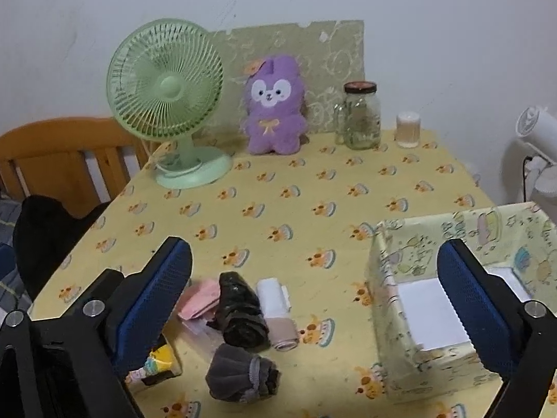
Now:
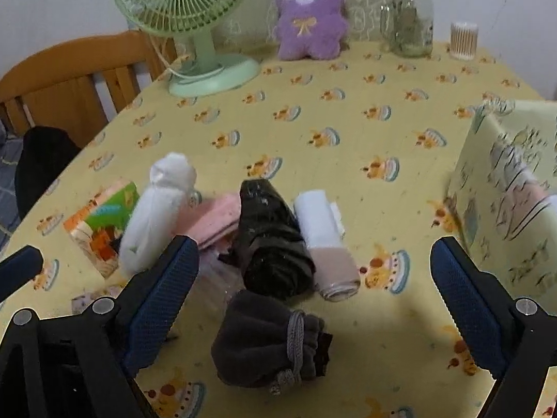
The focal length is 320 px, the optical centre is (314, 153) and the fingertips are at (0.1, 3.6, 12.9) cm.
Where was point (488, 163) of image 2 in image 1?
[376, 266]
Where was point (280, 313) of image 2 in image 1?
[246, 357]
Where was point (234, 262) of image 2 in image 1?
[216, 327]
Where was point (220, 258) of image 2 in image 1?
[208, 324]
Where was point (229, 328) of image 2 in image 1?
[215, 365]
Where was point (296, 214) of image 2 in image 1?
[258, 293]
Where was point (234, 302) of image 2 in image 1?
[218, 351]
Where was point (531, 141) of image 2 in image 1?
[423, 242]
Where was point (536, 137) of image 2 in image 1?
[426, 240]
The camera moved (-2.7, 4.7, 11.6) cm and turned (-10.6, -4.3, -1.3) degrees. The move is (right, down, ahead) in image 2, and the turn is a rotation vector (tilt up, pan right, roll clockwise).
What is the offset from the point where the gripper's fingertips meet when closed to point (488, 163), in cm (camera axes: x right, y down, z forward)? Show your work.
In image 1: (376, 266)
Lens distortion: too large to triangulate
Estimated depth ~ 17.0 cm
Right of the camera ~ 10.4 cm
Down from the camera ~ 0.6 cm
Offset = (right, down, depth) - fingertips = (10.4, 0.6, 17.0) - (0.1, 3.6, 12.9) = (10.3, -3.0, 4.1) cm
Between the fingers? no
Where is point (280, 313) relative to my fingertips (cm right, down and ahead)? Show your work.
In image 1: (246, 357)
Lens distortion: too large to triangulate
Estimated depth ~ 15.2 cm
Right of the camera ~ -1.8 cm
Down from the camera ~ 8.4 cm
Offset = (right, down, depth) - fingertips = (-1.8, 8.4, 15.2) - (0.1, 3.6, 12.9) = (-1.9, 4.8, 2.3) cm
Between the fingers? no
